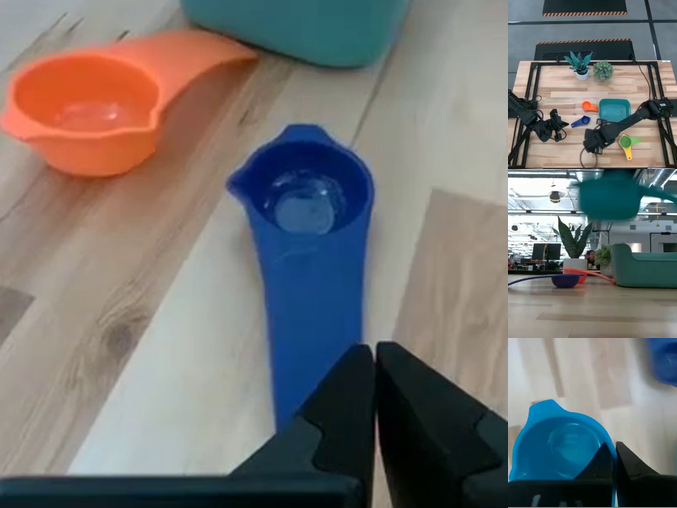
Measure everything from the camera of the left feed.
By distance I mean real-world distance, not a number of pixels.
Going straight from pixel (437,406) to pixel (316,43) covers 24.4 cm.
Going straight from pixel (165,31) to pixel (101,177) covers 11.1 cm.
Of pixel (238,424) and pixel (118,27), the one nearer the lens is pixel (238,424).
The estimated depth of pixel (101,177) from the camera is 25.1 cm.
The distance from the camera to pixel (165,31) is 31.4 cm.
Measured in 3D, the distance from pixel (29,75) to pixel (118,27) is 9.2 cm.
Of pixel (437,406) and pixel (316,43), the camera is farther from pixel (316,43).
Looking through the camera, pixel (29,75) is about 24.0 cm away.
